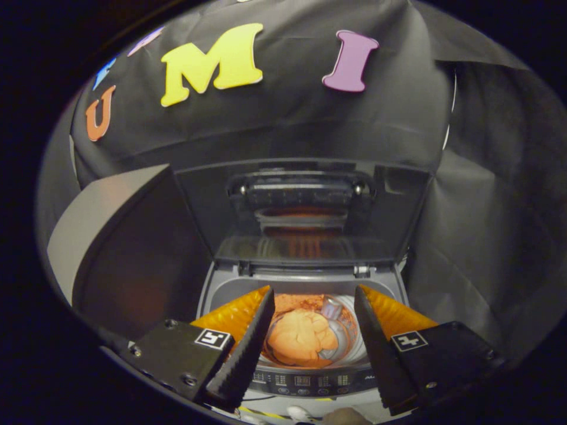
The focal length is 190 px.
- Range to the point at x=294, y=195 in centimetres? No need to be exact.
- 25 centimeters
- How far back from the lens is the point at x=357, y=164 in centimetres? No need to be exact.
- 21 centimeters
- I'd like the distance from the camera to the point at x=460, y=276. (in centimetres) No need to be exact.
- 36 centimeters
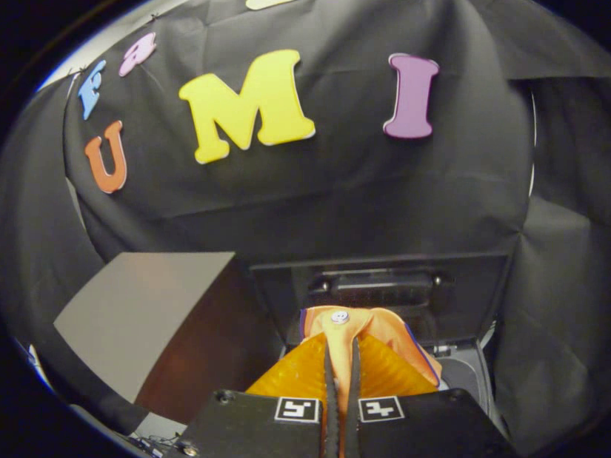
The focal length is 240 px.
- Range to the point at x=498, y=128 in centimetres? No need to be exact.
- 40 centimeters
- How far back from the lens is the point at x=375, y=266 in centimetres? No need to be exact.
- 28 centimeters
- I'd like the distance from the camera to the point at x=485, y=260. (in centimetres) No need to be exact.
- 24 centimeters
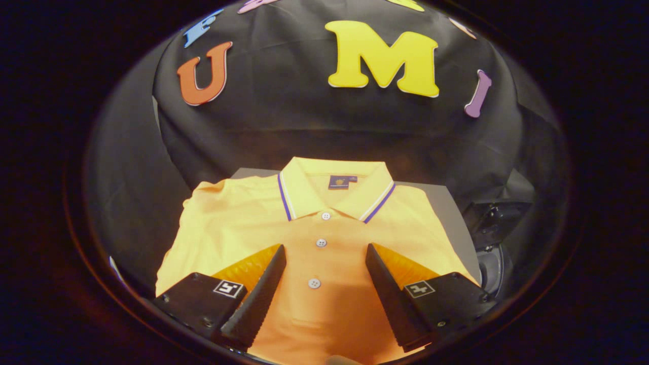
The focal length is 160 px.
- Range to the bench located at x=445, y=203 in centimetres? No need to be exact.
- 17 centimeters
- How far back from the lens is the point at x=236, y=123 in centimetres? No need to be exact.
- 46 centimeters
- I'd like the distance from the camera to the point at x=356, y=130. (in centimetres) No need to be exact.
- 49 centimeters
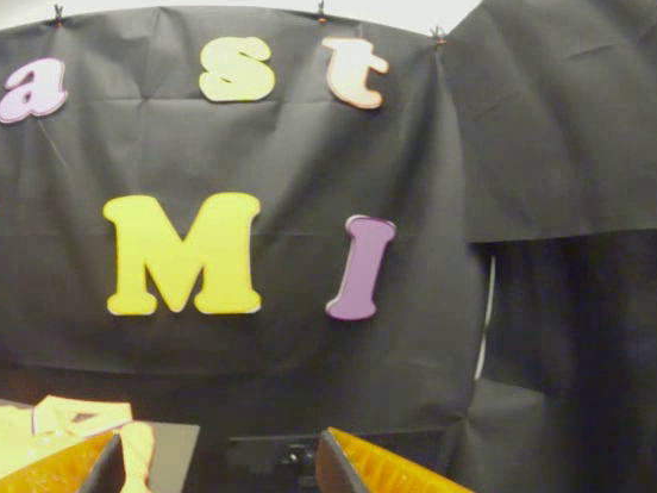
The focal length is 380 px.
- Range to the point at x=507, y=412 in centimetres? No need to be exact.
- 78 centimeters
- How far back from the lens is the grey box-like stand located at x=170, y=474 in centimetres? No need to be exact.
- 33 centimeters
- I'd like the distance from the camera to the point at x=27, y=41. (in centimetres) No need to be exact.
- 67 centimeters
